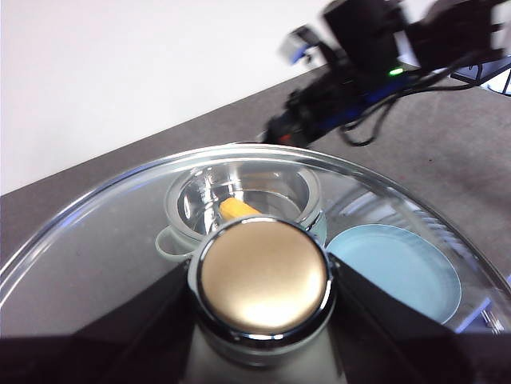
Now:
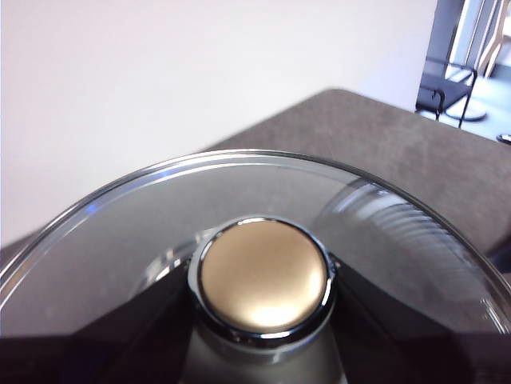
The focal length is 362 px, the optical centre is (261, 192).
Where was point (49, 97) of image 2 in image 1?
[111, 43]
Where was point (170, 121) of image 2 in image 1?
[208, 71]
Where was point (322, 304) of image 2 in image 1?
moved
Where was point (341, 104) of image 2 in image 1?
hidden
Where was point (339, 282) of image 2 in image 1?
on the gripper
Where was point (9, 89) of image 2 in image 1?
[82, 34]
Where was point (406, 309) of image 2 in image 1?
on the gripper
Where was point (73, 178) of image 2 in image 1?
[127, 114]
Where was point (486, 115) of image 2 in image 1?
out of view
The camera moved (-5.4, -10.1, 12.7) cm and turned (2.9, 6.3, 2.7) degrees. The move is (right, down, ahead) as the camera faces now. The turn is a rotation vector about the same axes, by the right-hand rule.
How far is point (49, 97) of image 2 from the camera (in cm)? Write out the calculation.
Match in image 1: (111, 43)
Lens distortion: small
Corrected for the turn = (111, 43) rotated by (-2.9, -6.3, -2.7) degrees = (59, 65)
Disparity in y = 65 - 97 = -32 px
Pixels from centre = 65 - 192 = -127 px
Depth = (focal length * move down - pixels from centre * move ahead) / disparity = (362 * (-10.1) - (-127) * 12.7) / (-32) = (-3656.2 - (-1612.9)) / (-32) = -2043.3 / (-32) = 63.9 cm
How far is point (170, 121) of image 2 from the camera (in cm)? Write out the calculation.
Match in image 1: (208, 71)
Lens distortion: small
Corrected for the turn = (208, 71) rotated by (-2.9, -6.3, -2.7) degrees = (162, 92)
Disparity in y = 92 - 121 = -29 px
Pixels from centre = 92 - 192 = -100 px
Depth = (focal length * move down - pixels from centre * move ahead) / disparity = (362 * (-10.1) - (-100) * 12.7) / (-29) = (-3656.2 - (-1270)) / (-29) = -2386.2 / (-29) = 82.3 cm
